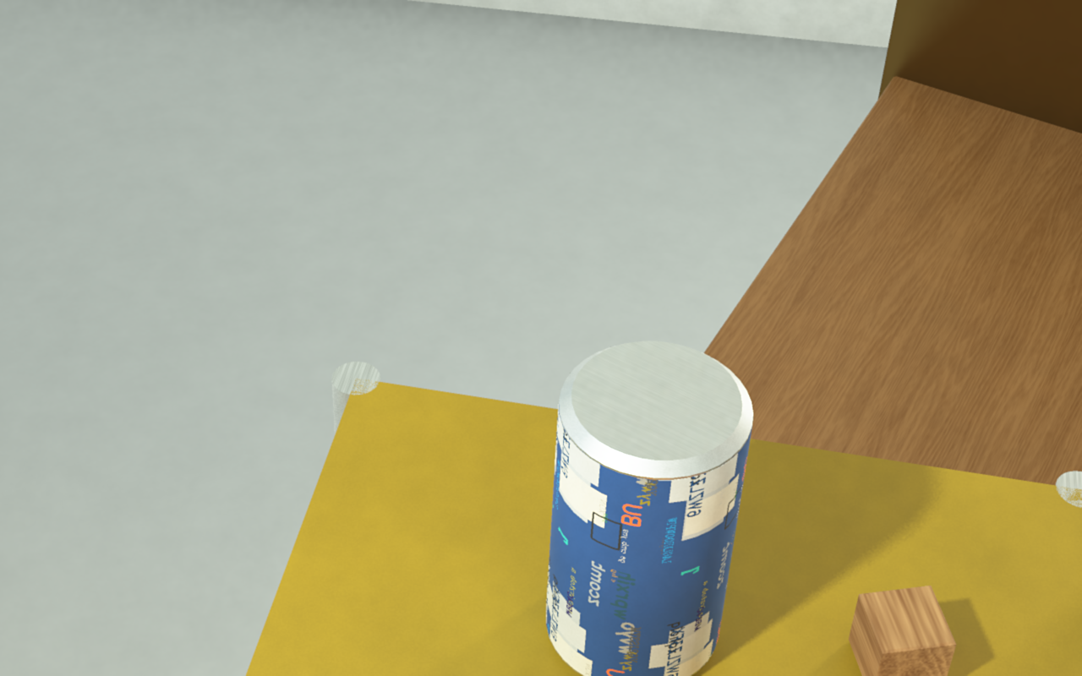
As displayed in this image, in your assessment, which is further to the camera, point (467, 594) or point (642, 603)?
point (467, 594)

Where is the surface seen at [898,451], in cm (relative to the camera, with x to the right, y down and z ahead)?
(25.2, 8.0, 133.0)

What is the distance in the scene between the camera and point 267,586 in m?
2.416

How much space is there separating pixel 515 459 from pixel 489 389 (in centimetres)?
191.8

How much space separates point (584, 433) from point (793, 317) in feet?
2.718

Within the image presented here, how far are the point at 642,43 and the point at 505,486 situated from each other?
105.30 inches

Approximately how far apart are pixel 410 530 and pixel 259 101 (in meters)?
2.529

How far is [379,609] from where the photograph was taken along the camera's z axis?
721mm

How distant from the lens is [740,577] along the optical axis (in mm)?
739

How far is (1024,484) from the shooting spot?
782 millimetres

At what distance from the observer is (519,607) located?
72.4 cm

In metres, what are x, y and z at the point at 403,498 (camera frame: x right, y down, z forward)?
(-0.056, 0.065, 0.764)

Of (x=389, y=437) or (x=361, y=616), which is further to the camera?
(x=389, y=437)

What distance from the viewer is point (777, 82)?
10.819 ft

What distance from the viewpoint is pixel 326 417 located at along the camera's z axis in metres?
2.645

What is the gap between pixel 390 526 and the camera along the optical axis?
0.752m

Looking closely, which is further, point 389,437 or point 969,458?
point 969,458
